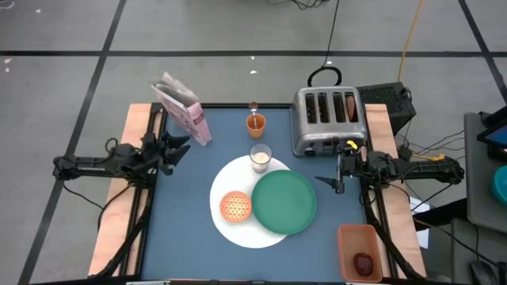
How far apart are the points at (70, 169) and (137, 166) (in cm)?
23.8
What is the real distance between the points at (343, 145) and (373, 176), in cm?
14.3
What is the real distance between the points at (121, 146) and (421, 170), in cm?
96.4
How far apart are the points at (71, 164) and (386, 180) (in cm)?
107.5
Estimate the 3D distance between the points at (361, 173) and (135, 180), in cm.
79.5
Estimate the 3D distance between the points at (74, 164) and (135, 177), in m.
0.190
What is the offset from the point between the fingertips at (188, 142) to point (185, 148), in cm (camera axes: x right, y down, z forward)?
-0.4, 2.0, -2.5
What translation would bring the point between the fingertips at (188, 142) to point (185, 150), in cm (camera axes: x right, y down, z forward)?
-0.4, 2.5, -2.2
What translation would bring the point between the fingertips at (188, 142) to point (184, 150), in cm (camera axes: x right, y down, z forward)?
-0.7, 2.5, -2.4
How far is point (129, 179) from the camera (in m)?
0.903
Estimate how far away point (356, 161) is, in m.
0.861
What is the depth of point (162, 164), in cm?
74.7
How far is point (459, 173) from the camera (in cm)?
86.9
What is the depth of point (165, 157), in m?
0.778
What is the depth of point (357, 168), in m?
0.856
